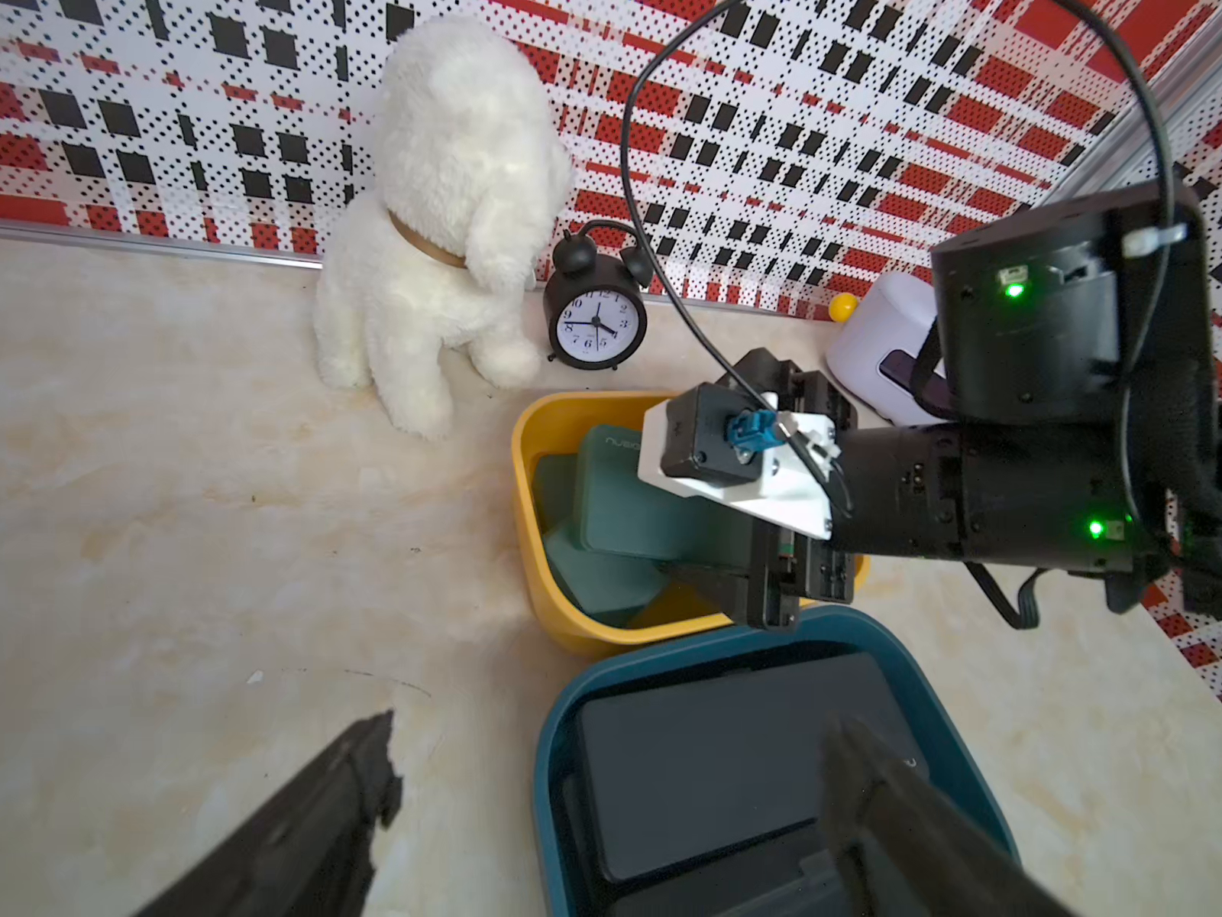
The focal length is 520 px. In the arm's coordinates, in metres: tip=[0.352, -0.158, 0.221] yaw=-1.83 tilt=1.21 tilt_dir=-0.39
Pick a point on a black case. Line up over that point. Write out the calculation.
Black case: at (719, 763)
Going straight down, the gripper lands at: (465, 861)
Gap right in the image ≈ 0.110 m
Gap up in the image ≈ 0.033 m
Image right, in the arm's axes = (cos(yaw), sin(yaw)) = (cos(-1.83), sin(-1.83)) = (-0.256, -0.967)
Image up, in the arm's axes = (-sin(yaw), cos(yaw)) = (0.967, -0.256)
Move = gap right × image right + gap up × image up = 0.110 × (-0.256, -0.967) + 0.033 × (0.967, -0.256) = (0.004, -0.115) m
Goal = tip + move = (0.352, -0.158) + (0.004, -0.115) = (0.356, -0.273) m
Distance to move = √(0.004² + (-0.115)²) = 0.115 m
Lined up before the move (within 0.02 m)? 0.115 ≥ 0.02, so no
